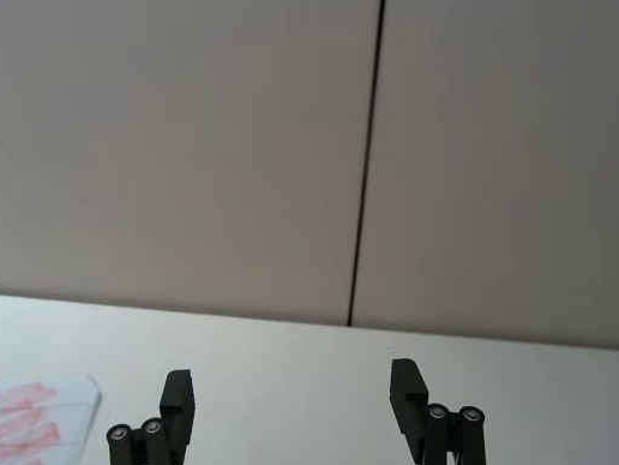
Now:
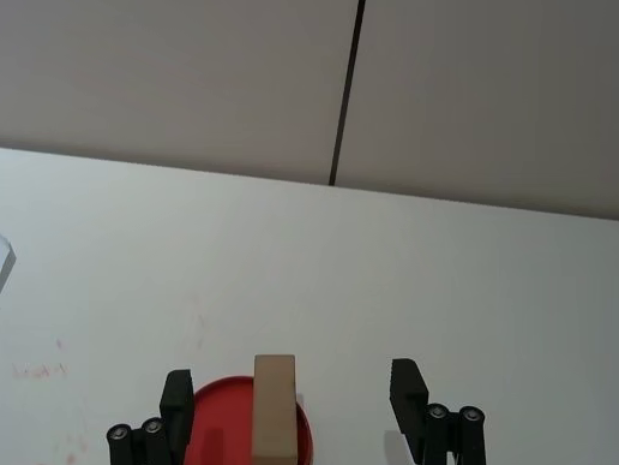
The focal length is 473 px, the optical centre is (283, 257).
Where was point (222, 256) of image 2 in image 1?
[264, 389]
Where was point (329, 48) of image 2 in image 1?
[341, 222]
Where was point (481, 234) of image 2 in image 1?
[476, 362]
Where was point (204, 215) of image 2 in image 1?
[248, 355]
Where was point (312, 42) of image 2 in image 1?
[328, 219]
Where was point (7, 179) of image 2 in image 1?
[94, 330]
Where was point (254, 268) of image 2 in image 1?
[291, 398]
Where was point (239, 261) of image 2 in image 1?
[278, 392]
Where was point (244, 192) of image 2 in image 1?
[278, 334]
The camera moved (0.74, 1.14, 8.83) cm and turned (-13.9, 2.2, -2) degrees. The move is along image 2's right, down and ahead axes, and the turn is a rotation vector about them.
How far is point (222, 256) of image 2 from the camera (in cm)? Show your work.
Match in image 1: (264, 389)
Lens distortion: small
Without the rotation = (264, 389) rotated by (13.9, -2.2, 2) degrees = (244, 270)
Shift in x = 244 - 222 = 22 px
Pixels from centre = 244 - 283 = -39 px
Depth = (focal length * move right - pixels from centre * move ahead) / shift = (473 * 0.74 - (-39) * 8.83) / 22 = (350.02 - (-344.37)) / 22 = 694.39 / 22 = 31.6 cm
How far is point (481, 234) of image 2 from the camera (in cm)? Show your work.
Match in image 1: (476, 362)
Lens distortion: small
Without the rotation = (476, 362) rotated by (13.9, -2.2, 2) degrees = (449, 251)
Shift in x = 449 - 481 = -32 px
Pixels from centre = 449 - 283 = 166 px
Depth = (focal length * move right - pixels from centre * move ahead) / shift = (473 * 0.74 - 166 * 8.83) / (-32) = (350.02 - 1465.78) / (-32) = -1115.76 / (-32) = 34.9 cm
